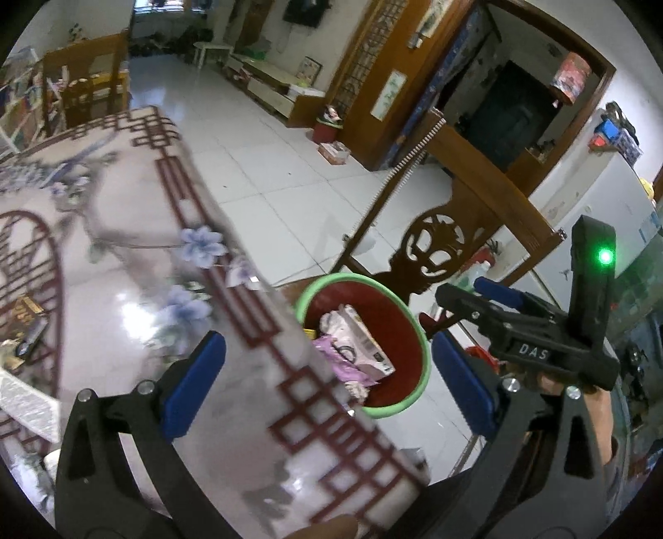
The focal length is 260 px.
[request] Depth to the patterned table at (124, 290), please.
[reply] 20.9 centimeters.
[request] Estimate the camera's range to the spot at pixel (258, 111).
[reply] 231.0 centimeters.
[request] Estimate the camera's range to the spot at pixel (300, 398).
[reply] 22.2 centimeters.
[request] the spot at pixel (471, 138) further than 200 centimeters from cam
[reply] Yes.
